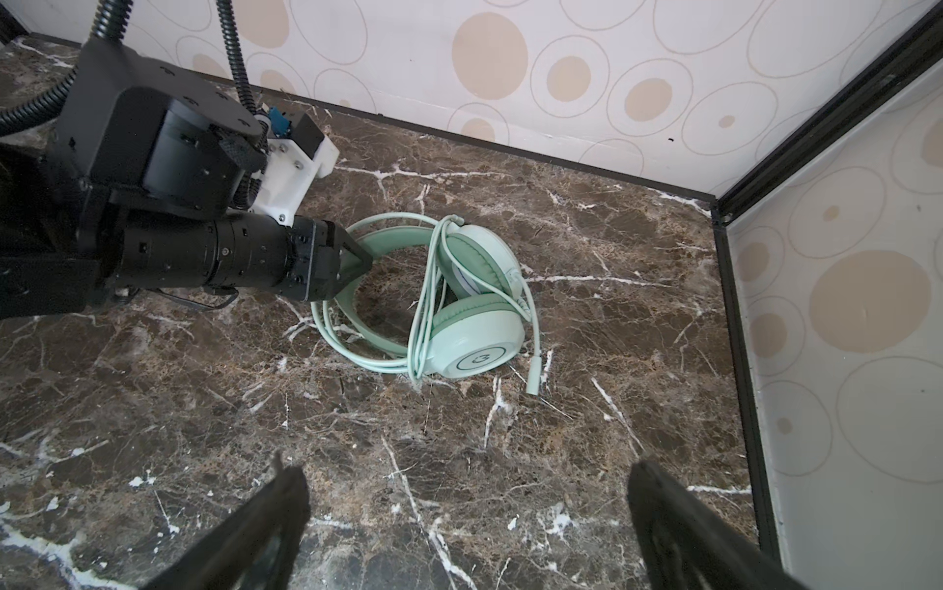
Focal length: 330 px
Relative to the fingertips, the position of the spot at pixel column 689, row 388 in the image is higher.
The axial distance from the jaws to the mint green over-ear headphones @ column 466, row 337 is 0.176 meters.
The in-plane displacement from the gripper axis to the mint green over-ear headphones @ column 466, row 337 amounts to 0.001 meters to the left and 0.074 meters down.
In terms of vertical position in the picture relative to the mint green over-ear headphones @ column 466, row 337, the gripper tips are further down.
